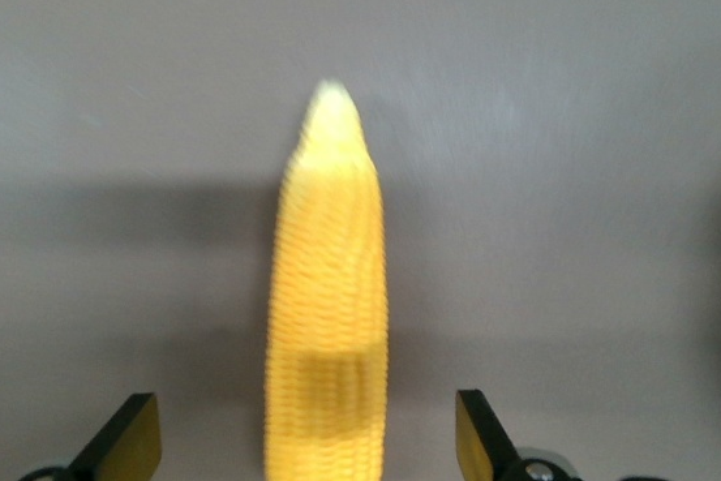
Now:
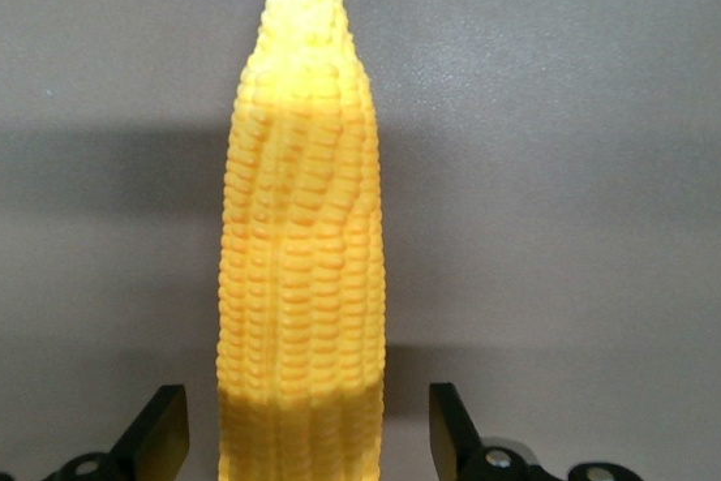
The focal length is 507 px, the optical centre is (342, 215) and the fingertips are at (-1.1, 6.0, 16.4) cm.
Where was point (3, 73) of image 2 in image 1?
[114, 156]
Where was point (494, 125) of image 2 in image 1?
[466, 191]
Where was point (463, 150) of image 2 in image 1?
[443, 208]
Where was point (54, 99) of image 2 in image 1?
[148, 172]
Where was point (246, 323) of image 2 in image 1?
[293, 334]
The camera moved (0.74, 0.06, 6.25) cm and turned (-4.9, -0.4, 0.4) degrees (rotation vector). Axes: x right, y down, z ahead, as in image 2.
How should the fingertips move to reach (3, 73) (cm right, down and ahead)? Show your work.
In image 1: (114, 156)
Lens distortion: small
Without the rotation = (114, 156) rotated by (4.9, 0.4, -0.4) degrees = (115, 113)
Shift in x = 115 - 3 = 112 px
Pixels from centre = 115 - 342 = -227 px
Depth = (focal length * move right - pixels from centre * move ahead) / shift = (507 * 0.74 - (-227) * 6.25) / 112 = (375.18 - (-1418.75)) / 112 = 1793.93 / 112 = 16.0 cm
Right of the camera ~ -10.8 cm
Down from the camera ~ -4.6 cm
From the fingertips = (right, down, depth) - fingertips = (-10.8, -4.6, 16.0) - (-1.1, 6.0, 16.4) = (-9.7, -10.6, -0.4) cm
Is that point where the fingertips would close? no
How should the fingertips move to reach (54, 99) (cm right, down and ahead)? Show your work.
In image 1: (148, 172)
Lens distortion: small
Without the rotation = (148, 172) rotated by (4.9, 0.4, -0.4) degrees = (150, 129)
Shift in x = 150 - 54 = 96 px
Pixels from centre = 150 - 342 = -192 px
Depth = (focal length * move right - pixels from centre * move ahead) / shift = (507 * 0.74 - (-192) * 6.25) / 96 = (375.18 - (-1200)) / 96 = 1575.18 / 96 = 16.4 cm
Right of the camera = (x - centre x) * depth / focal length = (54 - 342) * 16.4 / 507 = -9.3 cm
Down from the camera = (y - centre y) * depth / focal length = (99 - 215) * 16.4 / 507 = -3.8 cm
From the fingertips = (right, down, depth) - fingertips = (-9.3, -3.8, 16.4) - (-1.1, 6.0, 16.4) = (-8.2, -9.8, 0.0) cm
Is that point where the fingertips would close? no
